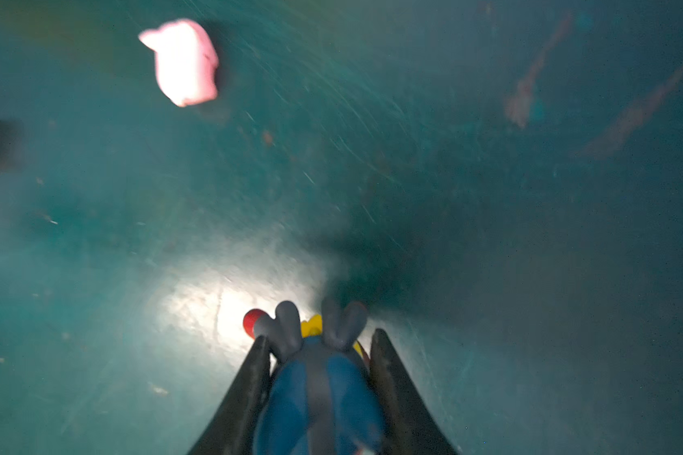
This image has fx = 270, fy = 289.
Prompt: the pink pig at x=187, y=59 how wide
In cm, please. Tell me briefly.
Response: Approximately 3.6 cm.

